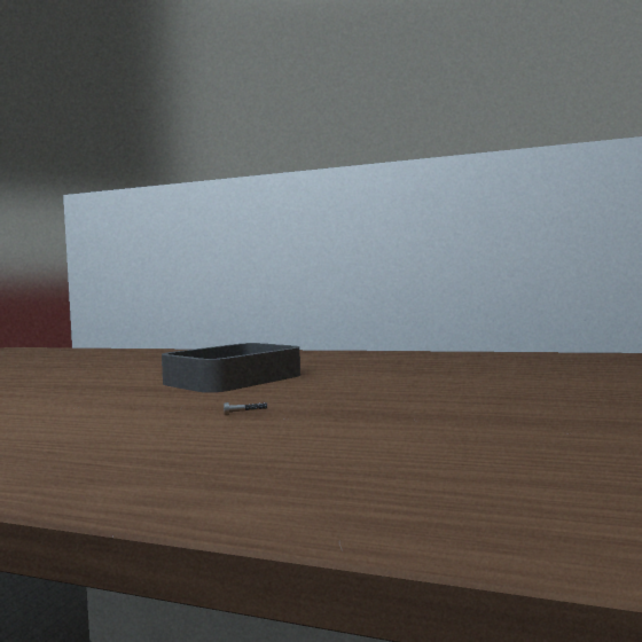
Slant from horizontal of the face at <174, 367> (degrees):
90
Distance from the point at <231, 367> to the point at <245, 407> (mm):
123
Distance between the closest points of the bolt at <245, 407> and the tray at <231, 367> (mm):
108
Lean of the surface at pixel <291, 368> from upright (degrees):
0
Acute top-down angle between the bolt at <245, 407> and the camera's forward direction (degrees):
77
